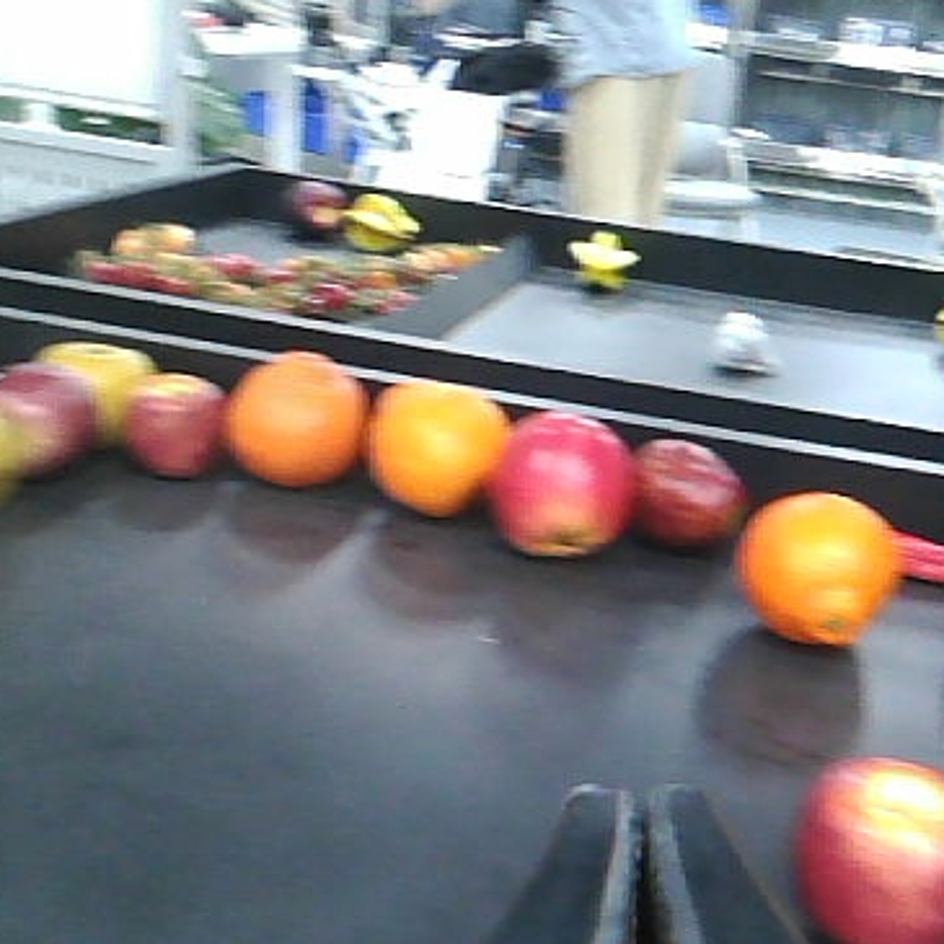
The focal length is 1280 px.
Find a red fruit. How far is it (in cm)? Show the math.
Position in the image: (559, 487)
Edges: (490, 483), (632, 483)
Apparent size = 632 − 490 = 142 px
Physical size ≈ 9.4 cm
Depth = focal length × physical size / apparent size = 1280 × 9.4 / 142 = 84.7 cm
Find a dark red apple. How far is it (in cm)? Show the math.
Position in the image: (50, 399)
Edges: (26, 362), (72, 461)
Apparent size = √((72 − 26)² + (461 − 362)²) = 109 px
Physical size ≈ 7.3 cm
Depth = focal length × physical size / apparent size = 1280 × 7.3 / 109 = 85.7 cm
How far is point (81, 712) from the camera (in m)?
0.630
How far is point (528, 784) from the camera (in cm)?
61.8
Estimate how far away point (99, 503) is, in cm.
86.5
